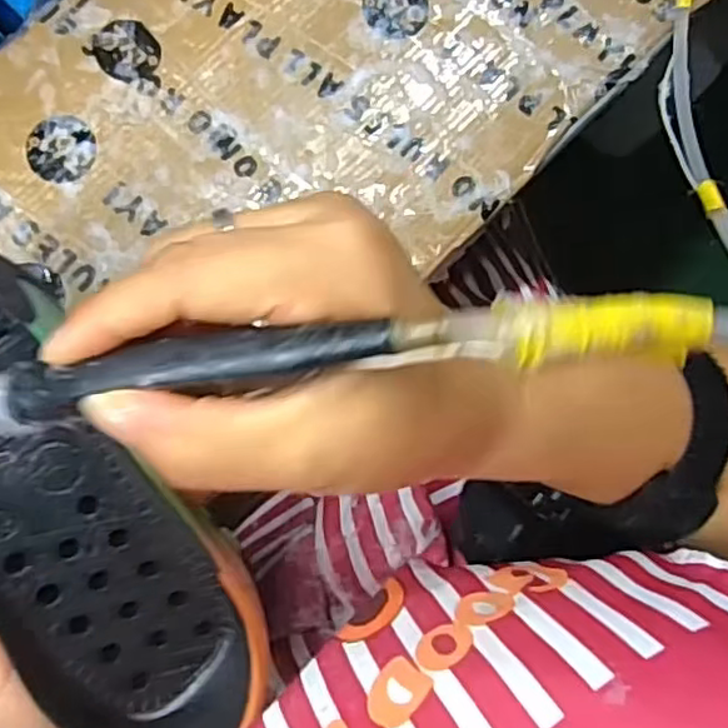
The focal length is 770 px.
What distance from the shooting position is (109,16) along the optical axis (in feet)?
1.235

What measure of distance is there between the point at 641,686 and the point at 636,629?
1.9cm

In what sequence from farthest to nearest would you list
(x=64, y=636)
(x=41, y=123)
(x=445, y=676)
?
(x=41, y=123) > (x=64, y=636) > (x=445, y=676)

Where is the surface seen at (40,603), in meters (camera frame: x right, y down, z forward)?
(-0.116, 0.083, 0.289)

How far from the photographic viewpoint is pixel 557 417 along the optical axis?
0.220m

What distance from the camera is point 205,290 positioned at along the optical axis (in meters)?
0.169

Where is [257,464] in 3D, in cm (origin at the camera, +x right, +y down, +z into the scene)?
(-2.4, 2.1, 17.6)

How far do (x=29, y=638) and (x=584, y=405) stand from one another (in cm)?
21.2

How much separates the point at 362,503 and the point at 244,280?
0.730 feet

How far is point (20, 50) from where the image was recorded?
1.229 feet

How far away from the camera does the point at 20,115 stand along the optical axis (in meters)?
0.374

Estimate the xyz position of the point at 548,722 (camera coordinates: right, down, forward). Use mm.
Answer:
(47, 88, 204)

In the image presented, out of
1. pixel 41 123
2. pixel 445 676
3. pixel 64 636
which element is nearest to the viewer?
pixel 445 676

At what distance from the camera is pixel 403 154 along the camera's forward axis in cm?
37.6

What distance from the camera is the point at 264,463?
0.578 ft

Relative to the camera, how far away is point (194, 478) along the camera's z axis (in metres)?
0.176

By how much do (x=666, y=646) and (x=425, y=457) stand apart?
0.278ft

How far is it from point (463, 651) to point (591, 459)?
6.7 centimetres

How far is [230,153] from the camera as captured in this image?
1.232 feet

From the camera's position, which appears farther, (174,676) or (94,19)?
(94,19)

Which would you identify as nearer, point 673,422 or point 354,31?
point 673,422

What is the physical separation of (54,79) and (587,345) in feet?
1.076

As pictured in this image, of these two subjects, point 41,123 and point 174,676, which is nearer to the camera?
point 174,676
